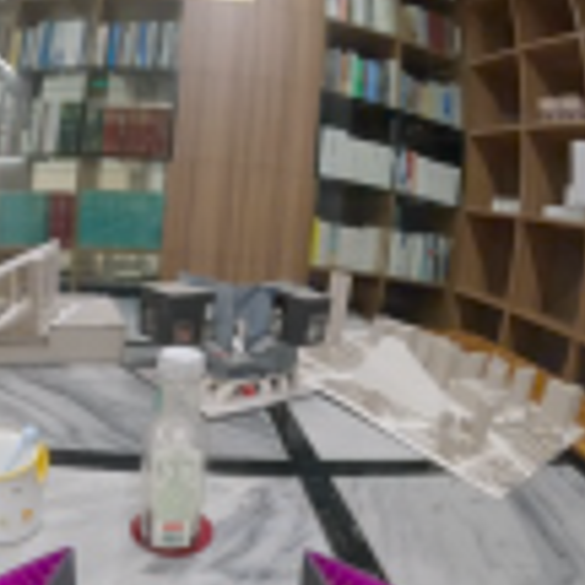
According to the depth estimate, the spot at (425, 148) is 307.5cm from the camera.
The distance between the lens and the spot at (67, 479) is 50.5cm.
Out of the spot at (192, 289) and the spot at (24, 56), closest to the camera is the spot at (192, 289).
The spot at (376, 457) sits 71.0cm from the camera.
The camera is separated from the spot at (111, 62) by 212.1cm.
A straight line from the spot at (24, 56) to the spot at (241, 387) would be 223.3cm long.
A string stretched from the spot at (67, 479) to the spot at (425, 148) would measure 309.7cm.
